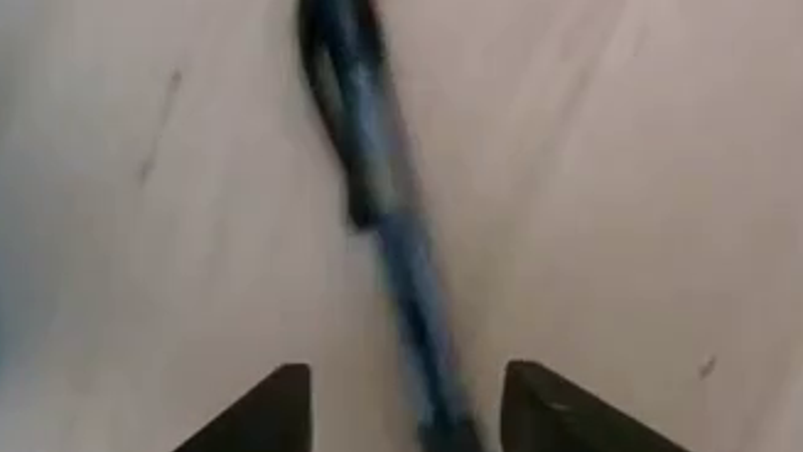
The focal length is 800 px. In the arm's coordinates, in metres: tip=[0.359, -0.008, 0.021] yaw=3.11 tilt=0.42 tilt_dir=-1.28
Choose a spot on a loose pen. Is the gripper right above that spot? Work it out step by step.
Loose pen: at (384, 202)
Going straight down, the gripper lands at: (408, 390)
Gap right in the picture ≈ -0.003 m
Gap up in the picture ≈ 0.032 m
Picture right, in the arm's axes = (cos(yaw), sin(yaw)) = (cos(3.11), sin(3.11)) = (-1.000, 0.032)
Picture up, in the arm's axes = (-sin(yaw), cos(yaw)) = (-0.032, -1.000)
Move = gap right · picture right + gap up · picture up = -0.003 · (-1.000, 0.032) + 0.032 · (-0.032, -1.000) = (0.002, -0.032) m
Target = tip + move = (0.359, -0.008) + (0.002, -0.032) = (0.361, -0.040) m
Length of the move = √(0.002² + (-0.032)²) = 0.032 m
Lined up (within 0.02 m)? 0.032 ≥ 0.02, so no
